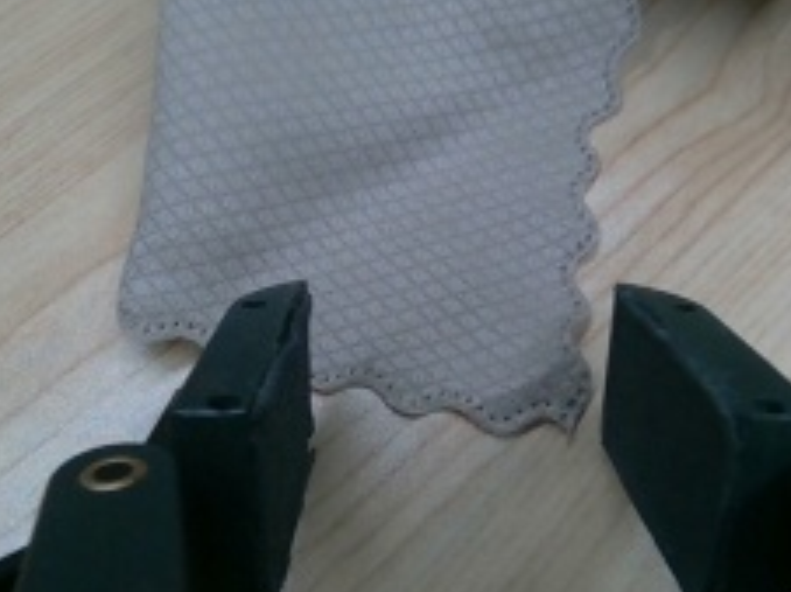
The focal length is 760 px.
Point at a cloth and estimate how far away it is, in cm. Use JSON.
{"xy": [397, 180], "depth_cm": 11.2}
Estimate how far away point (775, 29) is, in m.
0.140
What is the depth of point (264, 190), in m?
0.104
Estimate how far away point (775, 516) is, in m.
0.068
